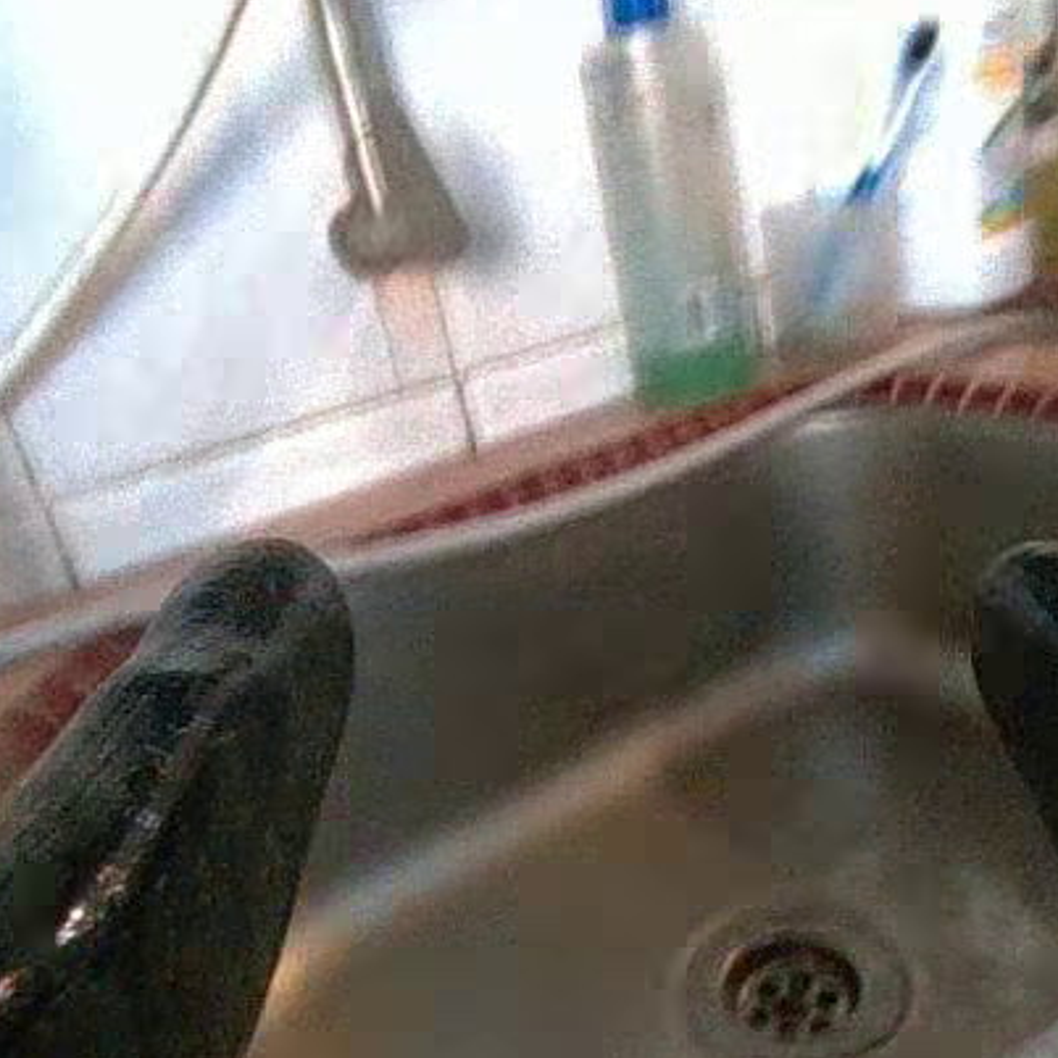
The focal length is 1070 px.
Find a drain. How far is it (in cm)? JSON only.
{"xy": [793, 988], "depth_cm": 38.7}
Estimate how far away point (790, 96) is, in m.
0.58
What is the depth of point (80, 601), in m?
0.40
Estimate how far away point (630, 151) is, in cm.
48.7
